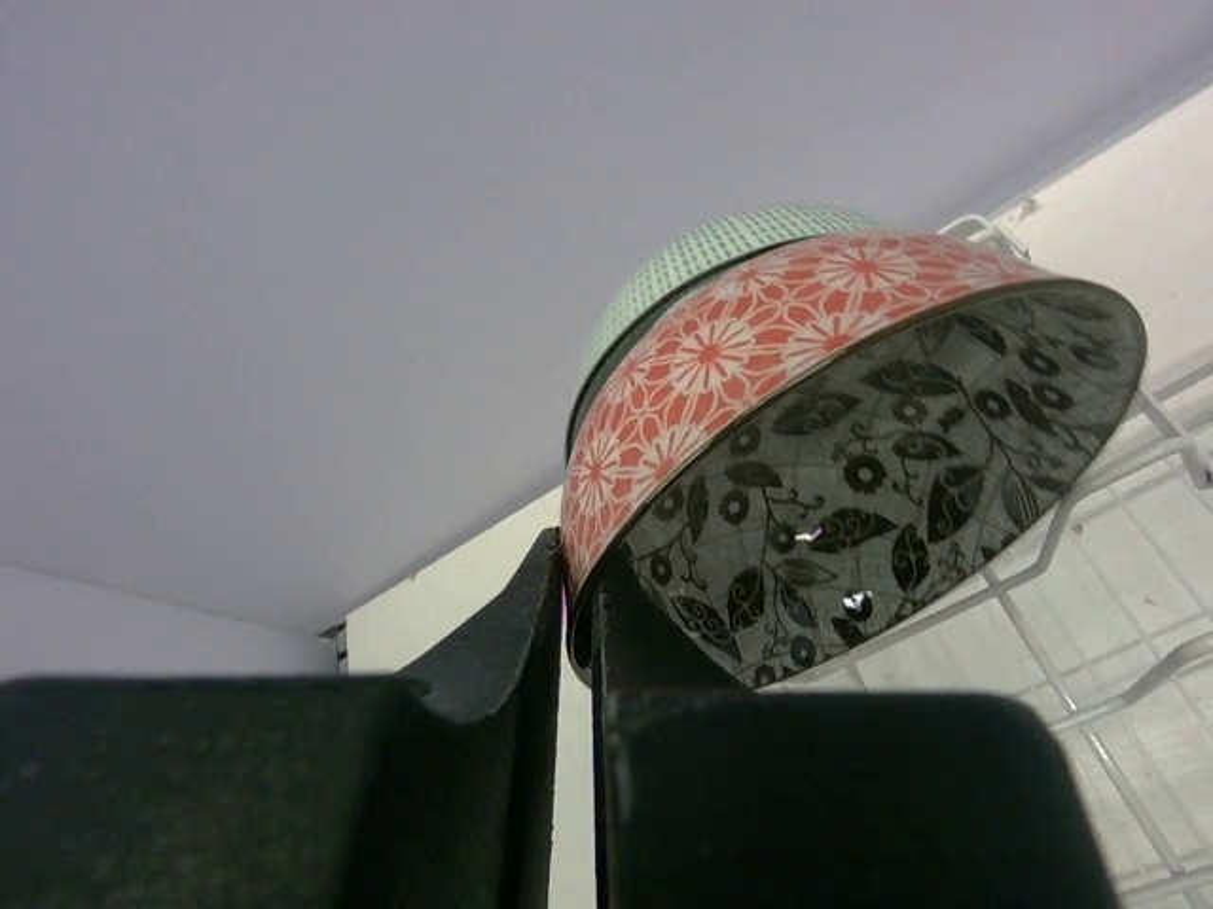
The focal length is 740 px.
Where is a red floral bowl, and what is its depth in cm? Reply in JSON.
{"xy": [861, 408], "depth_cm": 17.1}
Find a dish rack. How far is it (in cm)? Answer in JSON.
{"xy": [1085, 623], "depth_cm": 37.3}
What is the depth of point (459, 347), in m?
0.484
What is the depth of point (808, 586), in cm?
18.7
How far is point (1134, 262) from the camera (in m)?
0.421
